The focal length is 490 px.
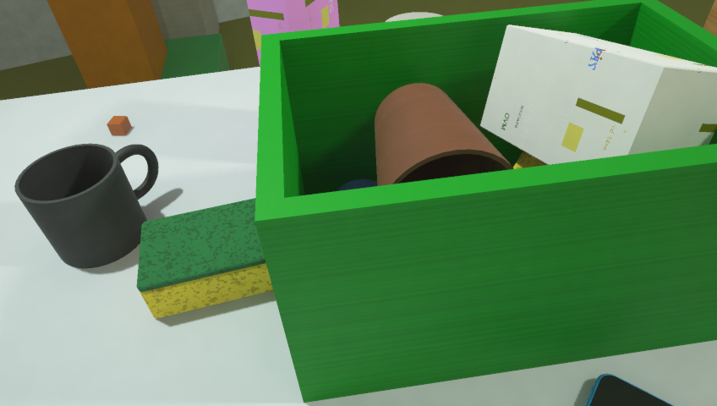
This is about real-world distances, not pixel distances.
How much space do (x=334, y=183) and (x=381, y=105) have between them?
108 mm

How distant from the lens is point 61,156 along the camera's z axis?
0.433m

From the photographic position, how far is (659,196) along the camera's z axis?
0.785ft

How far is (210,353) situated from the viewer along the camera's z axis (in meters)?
0.360

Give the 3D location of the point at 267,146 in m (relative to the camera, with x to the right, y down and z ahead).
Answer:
(-0.047, -0.029, 0.256)

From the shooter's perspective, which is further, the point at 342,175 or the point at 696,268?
the point at 342,175

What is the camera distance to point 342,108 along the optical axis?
1.306 ft

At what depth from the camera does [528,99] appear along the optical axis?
0.331 metres

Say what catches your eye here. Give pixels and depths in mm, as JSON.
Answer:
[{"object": "mug", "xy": [90, 213], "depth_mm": 396}, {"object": "box", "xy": [595, 97], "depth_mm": 283}, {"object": "cube", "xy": [119, 125], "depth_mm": 573}, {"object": "sponge", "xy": [201, 259], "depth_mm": 375}]

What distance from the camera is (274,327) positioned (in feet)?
1.227

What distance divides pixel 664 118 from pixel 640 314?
0.125 meters

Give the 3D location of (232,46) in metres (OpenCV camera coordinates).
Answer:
(-0.692, -0.864, 2.706)

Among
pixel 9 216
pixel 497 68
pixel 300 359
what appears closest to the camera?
pixel 300 359

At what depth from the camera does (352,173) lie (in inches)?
17.49

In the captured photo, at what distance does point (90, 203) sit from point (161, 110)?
262 millimetres

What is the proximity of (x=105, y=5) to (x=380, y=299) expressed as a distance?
1.829 metres

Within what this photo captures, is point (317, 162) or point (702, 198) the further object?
point (317, 162)

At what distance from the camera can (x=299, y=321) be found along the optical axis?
26.8 cm
